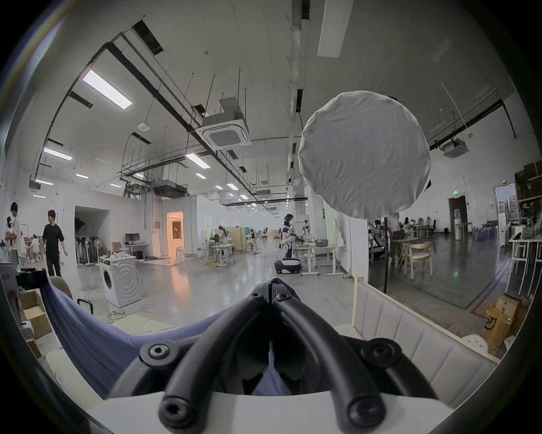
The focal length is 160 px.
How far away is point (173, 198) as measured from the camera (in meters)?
7.006

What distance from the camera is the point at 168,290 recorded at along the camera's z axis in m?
2.881

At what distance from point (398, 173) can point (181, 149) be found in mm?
7506

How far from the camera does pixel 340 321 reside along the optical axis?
5.312 feet

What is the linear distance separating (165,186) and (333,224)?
6669 mm

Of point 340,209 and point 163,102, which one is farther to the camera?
point 163,102

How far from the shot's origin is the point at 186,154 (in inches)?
152.45

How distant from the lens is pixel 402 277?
249.6cm

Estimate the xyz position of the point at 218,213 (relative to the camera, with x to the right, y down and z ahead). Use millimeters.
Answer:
(-2578, -177, 7529)

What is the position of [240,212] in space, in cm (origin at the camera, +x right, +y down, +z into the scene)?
(-151.0, -24.4, 765.0)

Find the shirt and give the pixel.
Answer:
[96, 340]

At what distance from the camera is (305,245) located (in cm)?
414.0

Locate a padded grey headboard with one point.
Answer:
(410,329)

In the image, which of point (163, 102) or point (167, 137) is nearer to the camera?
point (163, 102)

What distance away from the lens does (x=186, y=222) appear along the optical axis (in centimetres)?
692.3

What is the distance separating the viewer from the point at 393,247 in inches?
142.06

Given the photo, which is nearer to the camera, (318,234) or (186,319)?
(186,319)

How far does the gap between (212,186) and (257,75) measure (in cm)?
570.7

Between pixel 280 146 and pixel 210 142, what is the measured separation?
435.8cm
